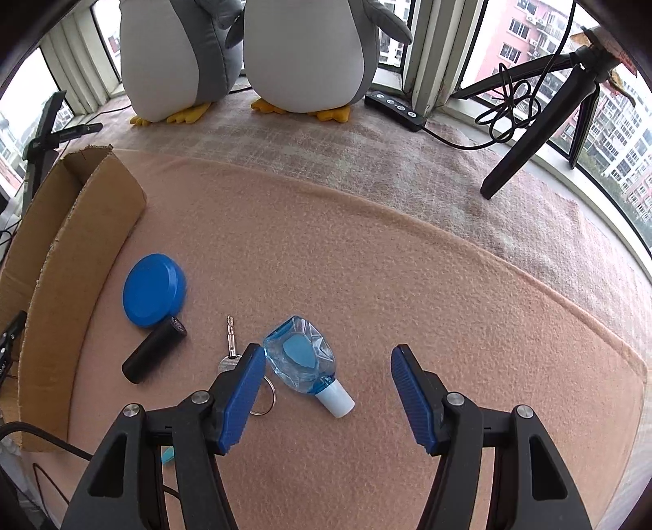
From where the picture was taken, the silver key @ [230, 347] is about 13.0 cm away.
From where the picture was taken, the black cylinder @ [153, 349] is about 11.8 cm away.
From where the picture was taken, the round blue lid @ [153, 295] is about 12.9 cm away.
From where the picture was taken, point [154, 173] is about 18.4 cm away.
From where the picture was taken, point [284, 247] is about 15.4 cm away.
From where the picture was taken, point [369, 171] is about 18.0 cm away.
